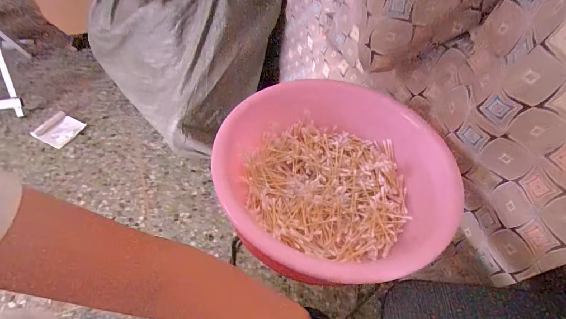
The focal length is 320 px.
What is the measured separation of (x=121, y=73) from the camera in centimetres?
110.7

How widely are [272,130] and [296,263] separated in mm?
254

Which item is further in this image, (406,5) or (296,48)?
(296,48)

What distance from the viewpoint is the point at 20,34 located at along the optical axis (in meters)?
1.28

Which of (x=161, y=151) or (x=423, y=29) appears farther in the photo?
(x=161, y=151)

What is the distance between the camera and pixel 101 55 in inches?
44.12

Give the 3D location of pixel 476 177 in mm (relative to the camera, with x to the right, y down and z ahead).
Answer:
(297, 27, 495)

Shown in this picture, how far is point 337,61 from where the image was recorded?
2.876 feet

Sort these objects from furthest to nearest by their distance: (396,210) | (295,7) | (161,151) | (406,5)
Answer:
1. (161,151)
2. (295,7)
3. (396,210)
4. (406,5)

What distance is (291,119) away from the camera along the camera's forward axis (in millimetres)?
561

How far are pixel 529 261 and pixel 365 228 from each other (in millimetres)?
236

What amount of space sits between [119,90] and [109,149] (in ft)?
0.81

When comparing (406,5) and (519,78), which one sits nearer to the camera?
(519,78)

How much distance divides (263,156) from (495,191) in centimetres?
35.8

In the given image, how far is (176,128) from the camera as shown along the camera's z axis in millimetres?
942

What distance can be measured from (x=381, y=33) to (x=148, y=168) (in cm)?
83.9

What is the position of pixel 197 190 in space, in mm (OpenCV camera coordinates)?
(-271, 98, 1018)

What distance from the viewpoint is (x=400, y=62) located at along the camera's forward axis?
56.0 centimetres

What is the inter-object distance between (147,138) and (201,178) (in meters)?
0.26

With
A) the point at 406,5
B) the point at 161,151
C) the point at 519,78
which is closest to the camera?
the point at 519,78

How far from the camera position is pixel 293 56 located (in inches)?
40.62

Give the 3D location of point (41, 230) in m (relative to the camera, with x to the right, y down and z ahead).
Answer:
(-0.166, 0.049, 0.221)

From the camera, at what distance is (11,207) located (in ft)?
0.65
